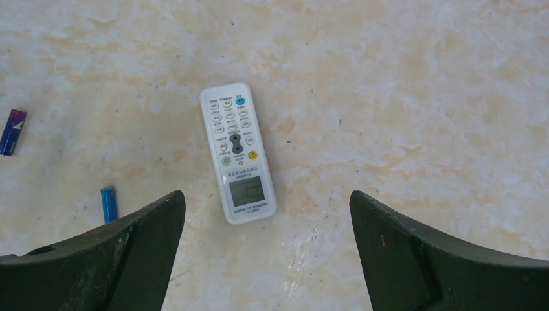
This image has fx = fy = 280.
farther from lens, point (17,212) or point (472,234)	point (472,234)
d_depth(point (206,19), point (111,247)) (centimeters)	21.7
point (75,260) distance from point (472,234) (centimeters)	36.1
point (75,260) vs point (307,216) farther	point (307,216)
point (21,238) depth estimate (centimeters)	25.3
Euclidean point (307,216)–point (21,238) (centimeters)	26.7
